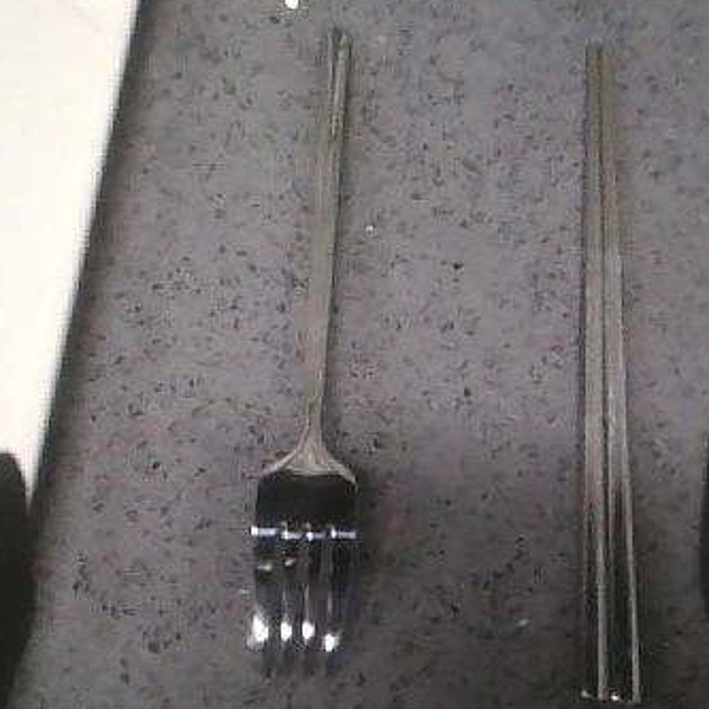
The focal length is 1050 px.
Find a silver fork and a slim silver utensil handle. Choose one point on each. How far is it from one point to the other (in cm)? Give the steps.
Silver fork: pixel (303, 531), depth ≈ 24.7 cm
Slim silver utensil handle: pixel (609, 673), depth ≈ 24.3 cm
Difference in the image plane ≈ 7.8 cm
Depth difference = 24.7 - 24.3 = 0.4 cm
Total distance = √(difference in the image plane² + depth difference²) = √(7.8² + 0.4²) = 7.8 cm
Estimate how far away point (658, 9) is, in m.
0.338
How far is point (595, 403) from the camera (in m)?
0.274
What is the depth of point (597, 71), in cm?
32.2
